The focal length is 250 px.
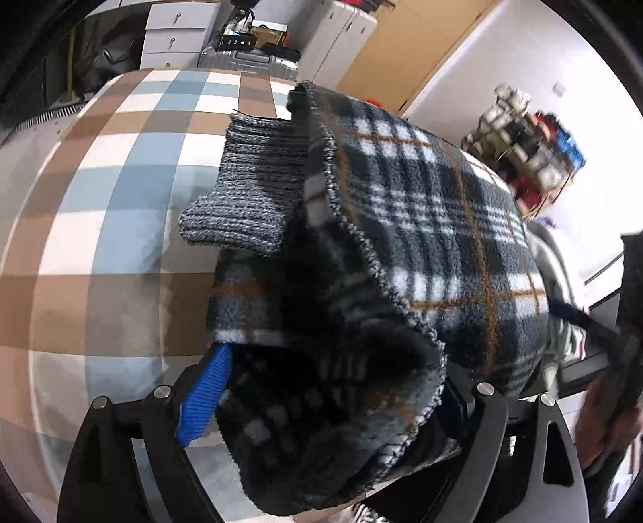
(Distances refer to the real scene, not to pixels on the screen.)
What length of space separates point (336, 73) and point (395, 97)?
0.849m

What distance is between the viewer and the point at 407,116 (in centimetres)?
177.8

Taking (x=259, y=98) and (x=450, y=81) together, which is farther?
(x=450, y=81)

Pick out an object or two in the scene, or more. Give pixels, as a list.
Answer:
- silver suitcase [249,60]
- grey ribbed knit cuff [249,193]
- cluttered shelf [534,148]
- checked tablecloth [100,200]
- dark plaid fleece garment [422,209]

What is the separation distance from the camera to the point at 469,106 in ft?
4.178

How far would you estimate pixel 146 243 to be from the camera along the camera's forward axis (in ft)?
0.561

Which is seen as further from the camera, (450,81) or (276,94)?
(450,81)

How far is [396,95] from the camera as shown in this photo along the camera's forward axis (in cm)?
161.5

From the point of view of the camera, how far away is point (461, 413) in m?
0.064

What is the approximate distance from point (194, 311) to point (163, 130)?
0.248m

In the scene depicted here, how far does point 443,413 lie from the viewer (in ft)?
0.247

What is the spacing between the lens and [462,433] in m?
0.060

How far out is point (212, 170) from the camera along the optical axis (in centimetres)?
23.7

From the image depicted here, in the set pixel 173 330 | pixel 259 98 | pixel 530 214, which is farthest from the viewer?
pixel 530 214

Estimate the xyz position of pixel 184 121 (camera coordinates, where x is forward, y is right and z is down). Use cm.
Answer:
(25.5, -18.9, -21.2)

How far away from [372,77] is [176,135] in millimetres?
1917

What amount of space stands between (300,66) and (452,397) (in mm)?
1509

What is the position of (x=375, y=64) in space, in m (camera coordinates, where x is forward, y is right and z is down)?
(1.336, 0.402, -1.589)
